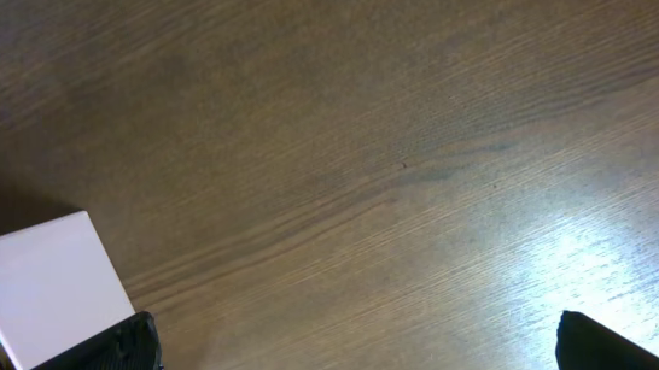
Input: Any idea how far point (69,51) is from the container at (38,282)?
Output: Approximately 0.165 m.
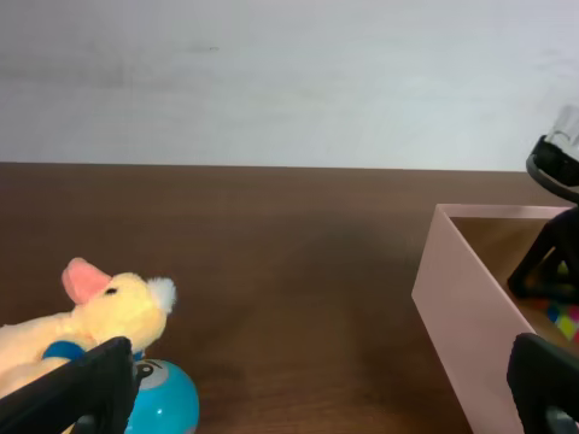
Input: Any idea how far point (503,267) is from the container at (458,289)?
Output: Approximately 0.115 m.
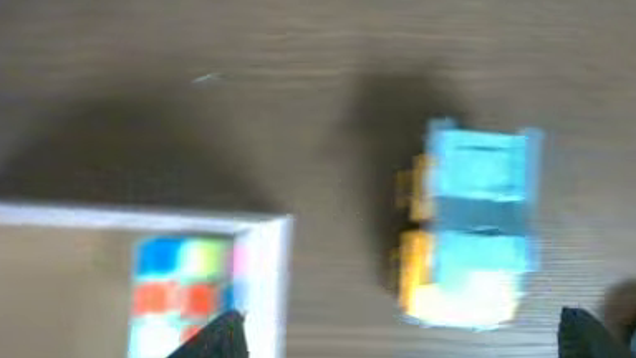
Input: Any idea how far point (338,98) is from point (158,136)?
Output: Approximately 0.106 m.
